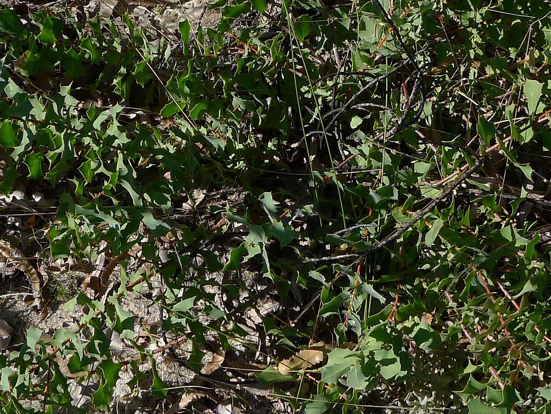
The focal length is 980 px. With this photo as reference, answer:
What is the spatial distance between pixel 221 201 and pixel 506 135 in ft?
2.50

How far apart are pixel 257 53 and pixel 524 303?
94cm

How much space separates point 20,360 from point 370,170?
0.94 meters

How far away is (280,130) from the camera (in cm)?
250

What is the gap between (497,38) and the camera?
8.24 ft

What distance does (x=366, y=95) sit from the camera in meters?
2.59

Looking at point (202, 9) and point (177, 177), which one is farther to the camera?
point (202, 9)

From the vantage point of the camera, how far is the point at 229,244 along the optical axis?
8.41 ft

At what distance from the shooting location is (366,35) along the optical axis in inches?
95.8

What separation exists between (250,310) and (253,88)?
0.60m

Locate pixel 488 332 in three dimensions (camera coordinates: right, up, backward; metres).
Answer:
(0.49, -0.28, -2.25)

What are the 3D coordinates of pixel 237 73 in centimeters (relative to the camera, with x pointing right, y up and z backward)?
(-10, 33, -242)

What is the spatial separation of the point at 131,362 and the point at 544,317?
94 cm

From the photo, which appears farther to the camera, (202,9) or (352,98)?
(202,9)

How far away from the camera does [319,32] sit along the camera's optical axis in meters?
2.54

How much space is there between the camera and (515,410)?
7.38 ft

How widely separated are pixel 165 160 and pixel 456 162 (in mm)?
727

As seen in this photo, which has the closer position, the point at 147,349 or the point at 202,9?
the point at 147,349

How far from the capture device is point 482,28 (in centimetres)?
251

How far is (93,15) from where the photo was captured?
270 centimetres

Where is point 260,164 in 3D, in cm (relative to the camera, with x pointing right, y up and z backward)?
(-4, 11, -248)
